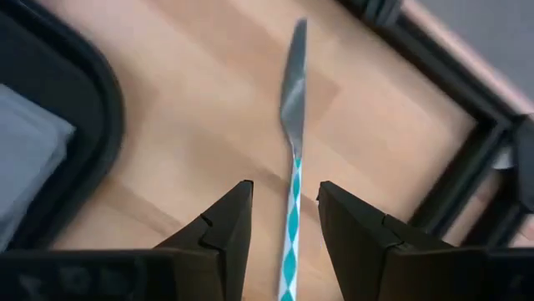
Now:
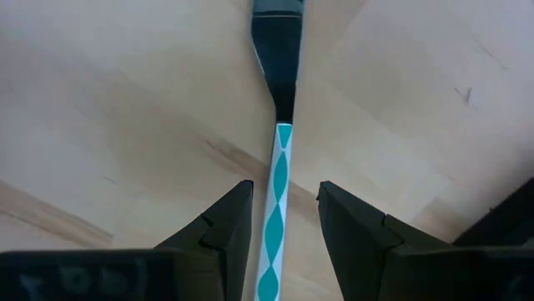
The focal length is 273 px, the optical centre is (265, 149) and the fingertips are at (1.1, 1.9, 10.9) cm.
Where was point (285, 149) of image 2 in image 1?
[298, 171]
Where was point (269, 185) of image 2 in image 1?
[289, 195]
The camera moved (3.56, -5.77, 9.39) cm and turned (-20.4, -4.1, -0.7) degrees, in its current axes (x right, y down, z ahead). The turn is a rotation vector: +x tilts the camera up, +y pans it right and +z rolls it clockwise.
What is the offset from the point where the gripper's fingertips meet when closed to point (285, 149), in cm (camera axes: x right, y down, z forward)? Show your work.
In image 1: (298, 171)
Lens distortion: small
Without the rotation = (298, 171) rotated by (20.4, 4.1, 0.7) degrees = (320, 72)
Disparity in y = 72 − 149 = -77 px
Pixels from centre = 72 − 149 = -77 px
Depth = (focal length × move down − pixels from centre × move ahead) ÷ disparity = (273 × (-5.77) − (-77) × 9.39) ÷ (-77) = (-1575.21 − (-723.03)) ÷ (-77) = -852.18 ÷ (-77) = 11.1 cm
Right of the camera = (x − centre x) × depth ÷ focal length = (285 − 265) × 11.1 ÷ 273 = 0.8 cm
Down from the camera = (y − centre y) × depth ÷ focal length = (149 − 149) × 11.1 ÷ 273 = 0.0 cm
Offset = (right, down, depth) − fingertips = (0.8, 0.0, 11.1) − (1.1, 1.9, 10.9) = (-0.3, -1.9, 0.2) cm
Would the fingertips close on that exact spot? maybe
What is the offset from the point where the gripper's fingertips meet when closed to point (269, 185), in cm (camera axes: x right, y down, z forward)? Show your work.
In image 1: (289, 195)
Lens distortion: small
Without the rotation = (289, 195) rotated by (20.4, 4.1, 0.7) degrees = (309, 97)
Disparity in y = 97 − 185 = -88 px
Pixels from centre = 97 − 149 = -52 px
Depth = (focal length × move down − pixels from centre × move ahead) ÷ disparity = (273 × (-5.77) − (-52) × 9.39) ÷ (-88) = (-1575.21 − (-488.28)) ÷ (-88) = -1086.93 ÷ (-88) = 12.4 cm
Right of the camera = (x − centre x) × depth ÷ focal length = (269 − 265) × 12.4 ÷ 273 = 0.2 cm
Down from the camera = (y − centre y) × depth ÷ focal length = (185 − 149) × 12.4 ÷ 273 = 1.6 cm
Offset = (right, down, depth) − fingertips = (0.2, 1.6, 12.4) − (1.1, 1.9, 10.9) = (-0.9, -0.3, 1.5) cm
Would the fingertips close on that exact spot? maybe
